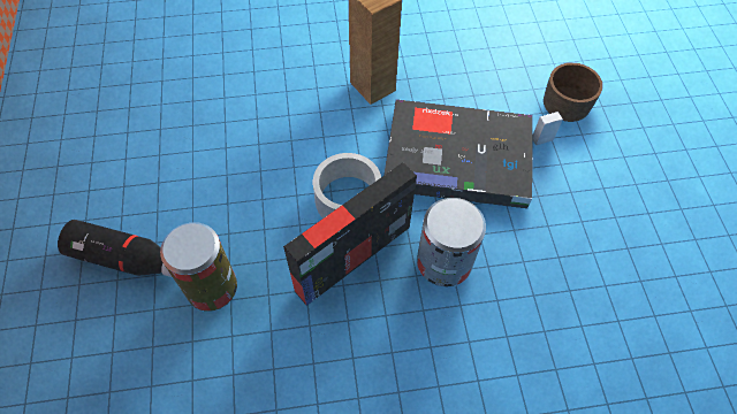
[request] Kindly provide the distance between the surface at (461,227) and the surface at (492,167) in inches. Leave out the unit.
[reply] 6.9
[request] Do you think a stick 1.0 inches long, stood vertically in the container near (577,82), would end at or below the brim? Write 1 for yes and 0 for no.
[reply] 1
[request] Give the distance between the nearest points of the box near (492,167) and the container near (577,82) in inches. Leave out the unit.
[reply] 1.7
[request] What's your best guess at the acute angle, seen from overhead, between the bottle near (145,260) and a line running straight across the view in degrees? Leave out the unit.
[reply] 16
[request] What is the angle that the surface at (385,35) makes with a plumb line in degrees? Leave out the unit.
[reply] 0
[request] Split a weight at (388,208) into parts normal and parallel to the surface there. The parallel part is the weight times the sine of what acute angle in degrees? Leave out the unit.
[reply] 90
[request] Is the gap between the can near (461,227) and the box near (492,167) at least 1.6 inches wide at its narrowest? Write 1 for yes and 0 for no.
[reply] 1
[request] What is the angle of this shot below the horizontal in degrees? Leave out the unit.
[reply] 60
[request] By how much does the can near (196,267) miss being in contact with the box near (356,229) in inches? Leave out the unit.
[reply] 2.9
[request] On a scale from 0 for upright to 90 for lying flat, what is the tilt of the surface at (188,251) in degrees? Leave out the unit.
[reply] 90
